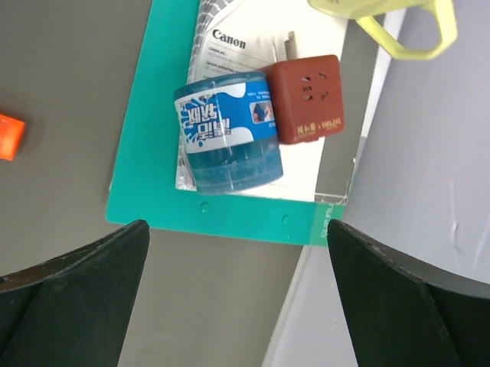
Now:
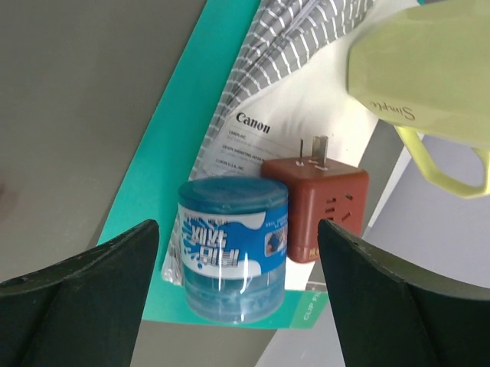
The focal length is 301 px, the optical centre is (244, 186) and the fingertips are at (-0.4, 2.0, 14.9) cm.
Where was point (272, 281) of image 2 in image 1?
[267, 150]
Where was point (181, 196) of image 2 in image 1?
[175, 93]
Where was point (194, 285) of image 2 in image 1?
[200, 168]
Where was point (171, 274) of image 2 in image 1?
[183, 181]
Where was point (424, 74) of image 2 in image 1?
out of view
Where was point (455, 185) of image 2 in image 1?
[419, 51]
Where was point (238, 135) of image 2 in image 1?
[218, 52]
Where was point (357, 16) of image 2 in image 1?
out of view
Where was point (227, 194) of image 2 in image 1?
[212, 79]
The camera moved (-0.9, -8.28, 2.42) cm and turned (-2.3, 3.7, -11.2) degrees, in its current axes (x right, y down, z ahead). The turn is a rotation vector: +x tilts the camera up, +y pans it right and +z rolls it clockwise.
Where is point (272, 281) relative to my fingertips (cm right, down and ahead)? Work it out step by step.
Match in image 1: (267, 150)
Lens distortion: small
Corrected for the turn = (267, 150) rotated by (2.3, -3.7, 11.2) degrees = (255, 141)
Shift in y = 141 - 281 = -140 px
Pixels from centre = 141 - 186 = -45 px
Depth = (focal length · move down - pixels from centre · move ahead) / shift = (301 · (-8.28) - (-45) · 2.42) / (-140) = (-2492.28 - (-108.9)) / (-140) = -2383.38 / (-140) = 17.0 cm
Right of the camera = (x - centre x) · depth / focal length = (272 - 244) · 17.0 / 301 = 1.6 cm
Down from the camera = (y - centre y) · depth / focal length = (281 - 186) · 17.0 / 301 = 5.4 cm
Offset = (right, down, depth) - fingertips = (1.6, 5.4, 17.0) - (-0.4, 2.0, 14.9) = (2.0, 3.4, 2.1) cm
Would the fingertips close on that exact spot? no
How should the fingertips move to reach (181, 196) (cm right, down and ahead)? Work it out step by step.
Match in image 1: (175, 93)
Lens distortion: small
Corrected for the turn = (175, 93) rotated by (2.3, -3.7, 11.2) degrees = (174, 64)
Shift in y = 64 - 196 = -132 px
Pixels from centre = 64 - 186 = -122 px
Depth = (focal length · move down - pixels from centre · move ahead) / shift = (301 · (-8.28) - (-122) · 2.42) / (-132) = (-2492.28 - (-295.24)) / (-132) = -2197.04 / (-132) = 16.6 cm
Right of the camera = (x - centre x) · depth / focal length = (181 - 244) · 16.6 / 301 = -3.5 cm
Down from the camera = (y - centre y) · depth / focal length = (196 - 186) · 16.6 / 301 = 0.6 cm
Offset = (right, down, depth) - fingertips = (-3.5, 0.6, 16.6) - (-0.4, 2.0, 14.9) = (-3.1, -1.4, 1.7) cm
Would the fingertips close on that exact spot? no
